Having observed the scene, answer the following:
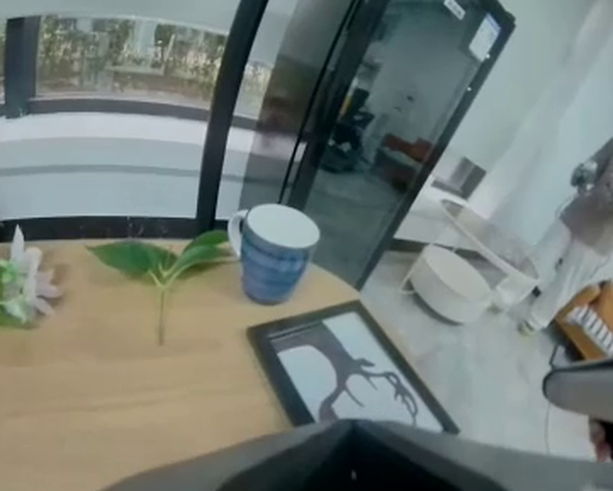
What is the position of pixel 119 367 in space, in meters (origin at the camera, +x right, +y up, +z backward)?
(-0.154, -0.091, -0.171)

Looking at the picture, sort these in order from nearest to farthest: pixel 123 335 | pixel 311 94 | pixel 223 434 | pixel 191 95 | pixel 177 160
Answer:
1. pixel 223 434
2. pixel 123 335
3. pixel 311 94
4. pixel 177 160
5. pixel 191 95

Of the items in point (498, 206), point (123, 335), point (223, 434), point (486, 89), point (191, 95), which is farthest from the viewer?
point (498, 206)

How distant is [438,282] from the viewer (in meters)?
0.99

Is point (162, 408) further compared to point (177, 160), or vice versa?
point (177, 160)

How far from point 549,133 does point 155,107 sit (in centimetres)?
207.2

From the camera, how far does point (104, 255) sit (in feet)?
0.73

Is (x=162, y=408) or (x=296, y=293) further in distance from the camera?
(x=296, y=293)

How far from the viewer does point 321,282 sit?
33.3 centimetres

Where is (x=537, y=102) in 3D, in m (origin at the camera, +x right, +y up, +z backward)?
(1.427, 1.006, -1.202)

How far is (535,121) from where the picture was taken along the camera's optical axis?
48.65 inches

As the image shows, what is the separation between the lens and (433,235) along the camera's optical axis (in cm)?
149.8

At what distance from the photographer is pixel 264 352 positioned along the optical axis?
0.705 ft

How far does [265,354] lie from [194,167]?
0.76 m

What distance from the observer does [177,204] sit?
0.87m

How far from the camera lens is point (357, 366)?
0.23 meters

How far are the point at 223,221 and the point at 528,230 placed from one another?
2.41 meters

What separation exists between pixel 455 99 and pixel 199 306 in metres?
0.67

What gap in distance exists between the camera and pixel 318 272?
347 mm

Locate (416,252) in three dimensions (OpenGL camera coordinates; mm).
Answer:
(708, -30, -1562)

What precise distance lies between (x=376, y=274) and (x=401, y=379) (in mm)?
983

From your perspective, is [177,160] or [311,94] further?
[177,160]

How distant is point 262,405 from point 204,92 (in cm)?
117.8
